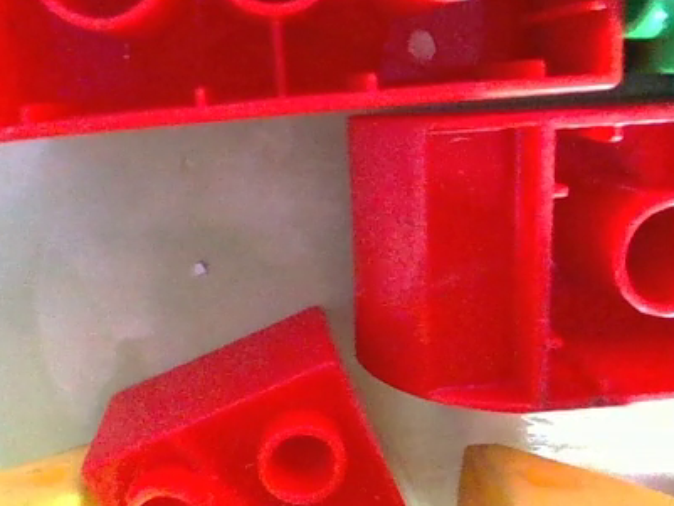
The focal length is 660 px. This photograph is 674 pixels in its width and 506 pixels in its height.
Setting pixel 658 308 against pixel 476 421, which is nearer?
pixel 658 308

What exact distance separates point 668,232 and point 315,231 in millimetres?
42

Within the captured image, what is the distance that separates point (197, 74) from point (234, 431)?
4.2cm

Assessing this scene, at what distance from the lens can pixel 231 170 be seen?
8.4cm

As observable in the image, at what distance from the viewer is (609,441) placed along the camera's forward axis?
101mm

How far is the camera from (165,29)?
0.074 meters

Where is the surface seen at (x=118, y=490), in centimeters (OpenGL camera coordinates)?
(-2.5, -2.7, -7.4)

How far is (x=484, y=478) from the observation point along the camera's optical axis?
85 mm

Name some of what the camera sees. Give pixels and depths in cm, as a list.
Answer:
- red brick (252, 500): 7.6 cm

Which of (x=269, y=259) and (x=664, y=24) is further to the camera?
(x=269, y=259)

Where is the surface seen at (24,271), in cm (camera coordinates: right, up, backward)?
(-4.1, -0.2, -8.4)

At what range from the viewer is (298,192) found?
86 mm

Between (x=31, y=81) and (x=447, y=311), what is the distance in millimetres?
54

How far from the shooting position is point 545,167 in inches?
2.73

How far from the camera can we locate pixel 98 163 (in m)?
0.082

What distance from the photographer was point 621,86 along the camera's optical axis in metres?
0.085

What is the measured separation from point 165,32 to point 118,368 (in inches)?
1.77
